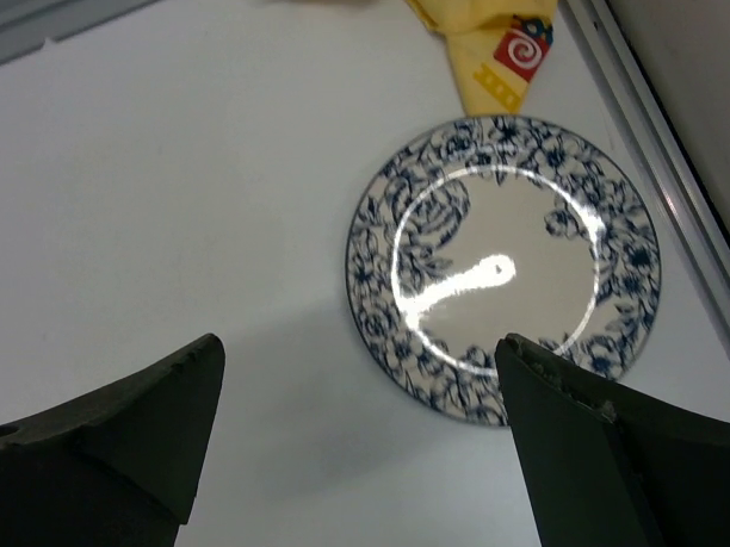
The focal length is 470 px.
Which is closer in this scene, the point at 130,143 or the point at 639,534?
the point at 639,534

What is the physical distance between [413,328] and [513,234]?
0.325 feet

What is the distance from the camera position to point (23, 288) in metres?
0.35

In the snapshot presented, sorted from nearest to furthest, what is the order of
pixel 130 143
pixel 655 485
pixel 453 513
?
pixel 655 485 < pixel 453 513 < pixel 130 143

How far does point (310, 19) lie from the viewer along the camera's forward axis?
1.187ft

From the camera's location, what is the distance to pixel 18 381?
0.34 m

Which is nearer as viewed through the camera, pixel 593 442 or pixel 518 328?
pixel 593 442

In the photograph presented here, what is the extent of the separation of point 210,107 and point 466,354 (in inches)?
10.45

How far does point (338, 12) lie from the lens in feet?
1.19

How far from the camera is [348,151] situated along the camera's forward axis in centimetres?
35.0

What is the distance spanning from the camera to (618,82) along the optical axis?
13.88 inches

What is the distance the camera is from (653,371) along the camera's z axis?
0.33 m

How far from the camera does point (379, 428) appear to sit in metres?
0.33

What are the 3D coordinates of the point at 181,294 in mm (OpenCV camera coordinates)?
(-134, 16, 344)

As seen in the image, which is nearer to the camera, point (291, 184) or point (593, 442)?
point (593, 442)

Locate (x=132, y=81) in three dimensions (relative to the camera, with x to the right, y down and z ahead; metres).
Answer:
(-0.180, -0.149, 0.361)

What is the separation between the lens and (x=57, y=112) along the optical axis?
0.36 meters

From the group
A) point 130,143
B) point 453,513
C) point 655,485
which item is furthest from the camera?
point 130,143

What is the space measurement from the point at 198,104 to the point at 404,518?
0.34 m

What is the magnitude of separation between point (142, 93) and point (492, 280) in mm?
301

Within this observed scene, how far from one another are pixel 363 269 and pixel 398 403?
98 mm

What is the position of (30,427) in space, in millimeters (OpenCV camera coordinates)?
(-57, 26, 79)

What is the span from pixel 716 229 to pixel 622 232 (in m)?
0.08
